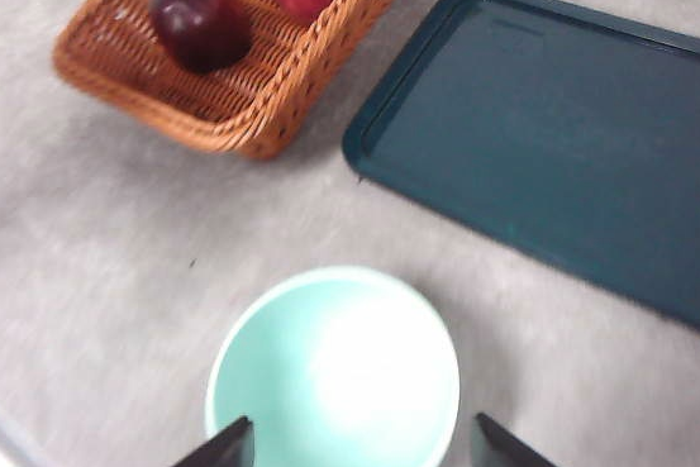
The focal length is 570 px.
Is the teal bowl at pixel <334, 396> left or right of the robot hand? Left.
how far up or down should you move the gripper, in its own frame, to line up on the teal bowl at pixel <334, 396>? 0.094 m down.
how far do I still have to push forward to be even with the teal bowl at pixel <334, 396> Roughly 0.171 m.
